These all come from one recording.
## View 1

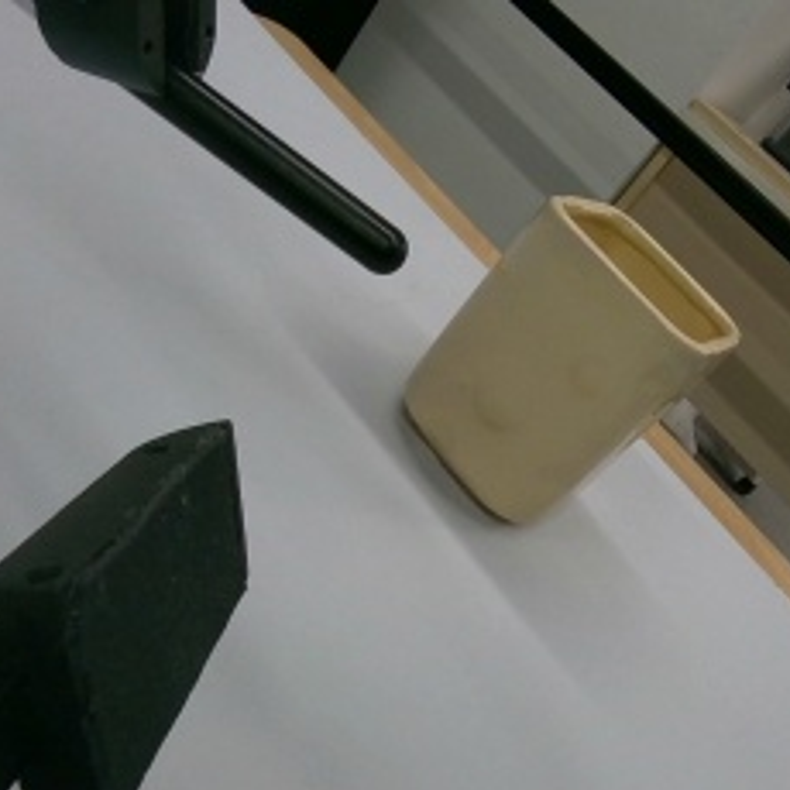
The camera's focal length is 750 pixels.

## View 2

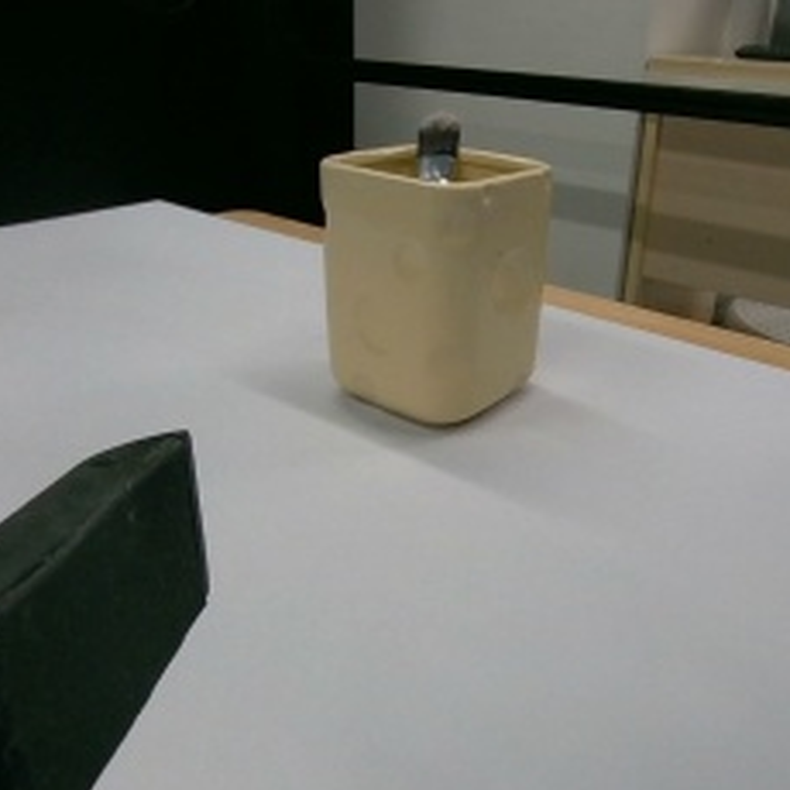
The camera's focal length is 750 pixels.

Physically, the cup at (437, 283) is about six inches in length.
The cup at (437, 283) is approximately four inches in width.
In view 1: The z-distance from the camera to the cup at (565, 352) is ten inches.
